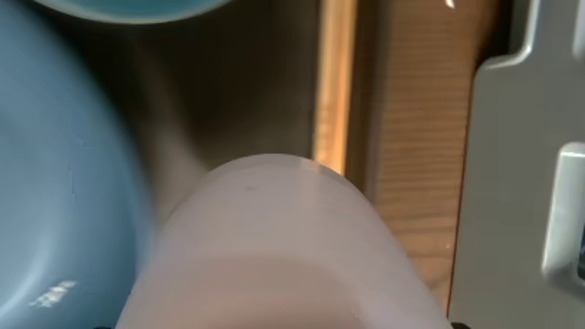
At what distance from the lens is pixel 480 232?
249 millimetres

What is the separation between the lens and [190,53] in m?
0.205

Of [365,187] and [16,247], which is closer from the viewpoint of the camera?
[16,247]

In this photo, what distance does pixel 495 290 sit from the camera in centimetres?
24.1

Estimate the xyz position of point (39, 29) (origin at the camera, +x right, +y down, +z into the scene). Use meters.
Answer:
(-0.102, -0.055, 0.186)

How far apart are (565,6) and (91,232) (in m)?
0.224

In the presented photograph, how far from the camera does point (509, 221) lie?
231 millimetres

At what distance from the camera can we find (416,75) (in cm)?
24.1

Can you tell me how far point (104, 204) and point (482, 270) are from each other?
7.62 inches

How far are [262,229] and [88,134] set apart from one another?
0.459 ft

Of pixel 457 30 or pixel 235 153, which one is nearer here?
pixel 235 153

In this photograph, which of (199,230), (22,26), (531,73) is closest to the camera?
(199,230)

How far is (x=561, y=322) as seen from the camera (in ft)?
0.674

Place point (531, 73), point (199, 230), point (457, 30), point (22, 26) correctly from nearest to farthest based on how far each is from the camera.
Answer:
point (199, 230), point (22, 26), point (531, 73), point (457, 30)

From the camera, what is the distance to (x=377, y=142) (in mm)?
238

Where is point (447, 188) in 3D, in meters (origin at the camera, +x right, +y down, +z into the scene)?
(0.084, 0.014, 0.258)

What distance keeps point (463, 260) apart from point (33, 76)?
0.232 meters

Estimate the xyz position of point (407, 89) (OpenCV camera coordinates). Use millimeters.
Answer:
(58, -38, 241)

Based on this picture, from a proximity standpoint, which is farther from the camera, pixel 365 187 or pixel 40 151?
pixel 365 187

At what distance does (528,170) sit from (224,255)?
0.613 ft

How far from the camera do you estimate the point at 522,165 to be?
22.3 cm

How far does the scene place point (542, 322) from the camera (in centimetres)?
21.4

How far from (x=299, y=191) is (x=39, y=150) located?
0.136 m
